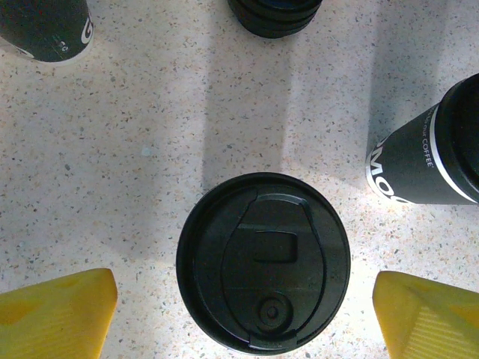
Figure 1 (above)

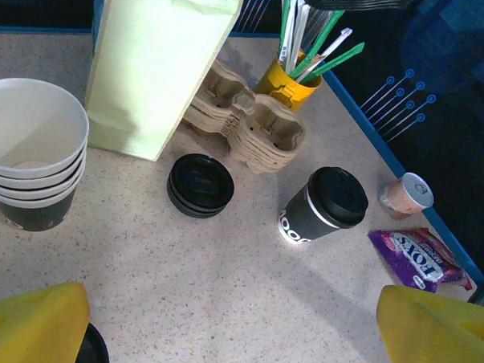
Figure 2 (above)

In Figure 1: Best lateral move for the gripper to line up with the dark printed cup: left.
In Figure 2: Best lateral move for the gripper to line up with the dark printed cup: right.
